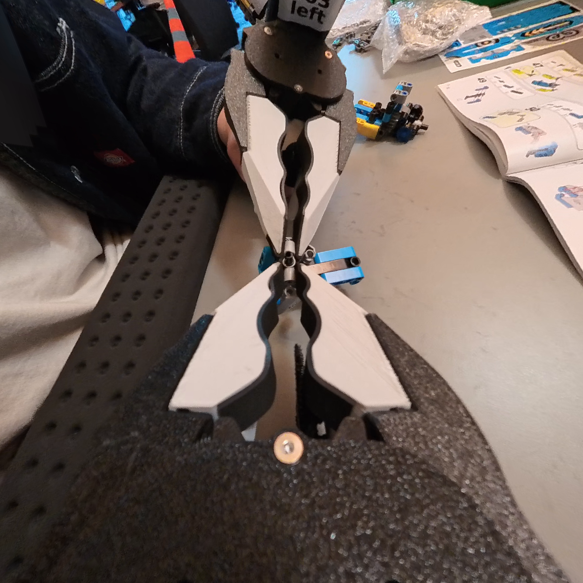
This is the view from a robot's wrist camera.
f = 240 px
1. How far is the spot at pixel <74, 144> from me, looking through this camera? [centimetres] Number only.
26.5
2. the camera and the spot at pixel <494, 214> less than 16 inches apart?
yes
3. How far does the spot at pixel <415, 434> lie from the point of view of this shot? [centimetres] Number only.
5.8
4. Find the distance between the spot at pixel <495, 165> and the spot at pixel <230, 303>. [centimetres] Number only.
27.2
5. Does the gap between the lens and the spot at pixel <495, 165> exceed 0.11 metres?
yes
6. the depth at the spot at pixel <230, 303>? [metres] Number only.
0.101
